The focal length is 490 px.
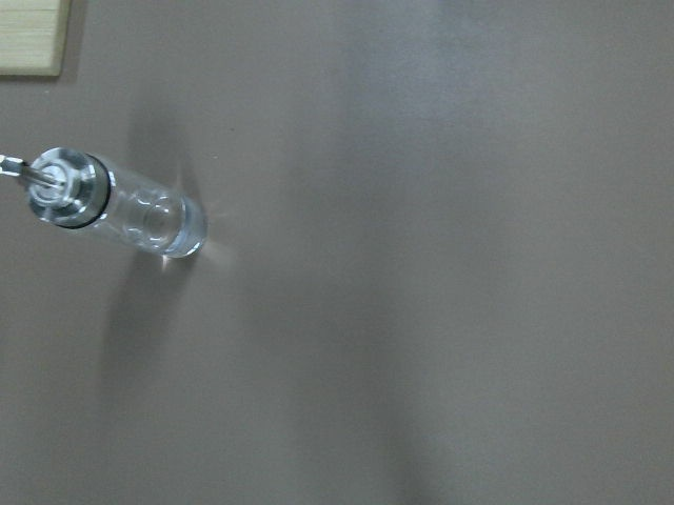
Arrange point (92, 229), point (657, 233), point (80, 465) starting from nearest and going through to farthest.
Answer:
point (92, 229) → point (657, 233) → point (80, 465)

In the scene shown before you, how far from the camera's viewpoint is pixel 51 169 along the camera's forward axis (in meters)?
0.309

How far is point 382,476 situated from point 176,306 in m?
0.245

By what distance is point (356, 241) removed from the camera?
45.2 centimetres

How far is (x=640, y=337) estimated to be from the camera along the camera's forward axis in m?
0.413

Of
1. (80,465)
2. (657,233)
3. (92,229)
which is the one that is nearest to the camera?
(92,229)

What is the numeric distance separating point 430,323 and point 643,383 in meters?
0.183

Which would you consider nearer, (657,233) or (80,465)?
(657,233)

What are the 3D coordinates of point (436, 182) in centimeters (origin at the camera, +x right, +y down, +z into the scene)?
(9.0, -6.3, 44.9)

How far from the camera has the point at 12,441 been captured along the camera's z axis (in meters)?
0.472

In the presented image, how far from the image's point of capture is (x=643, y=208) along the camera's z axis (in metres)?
0.423

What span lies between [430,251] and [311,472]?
0.225 m

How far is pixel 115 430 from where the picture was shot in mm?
461

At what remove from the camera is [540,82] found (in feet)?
1.463

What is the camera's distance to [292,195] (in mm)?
465

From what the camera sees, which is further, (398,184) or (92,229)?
(398,184)

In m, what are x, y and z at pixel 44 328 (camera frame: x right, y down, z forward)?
(-0.291, 0.077, 0.481)

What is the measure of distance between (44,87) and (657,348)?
2.103 ft

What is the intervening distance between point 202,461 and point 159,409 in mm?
63

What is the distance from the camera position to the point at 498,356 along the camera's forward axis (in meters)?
0.426

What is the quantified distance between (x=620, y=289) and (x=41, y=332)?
54.3cm

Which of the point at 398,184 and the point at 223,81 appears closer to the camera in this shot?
the point at 398,184

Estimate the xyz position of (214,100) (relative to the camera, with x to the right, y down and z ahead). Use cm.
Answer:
(-12.3, -15.0, 48.5)
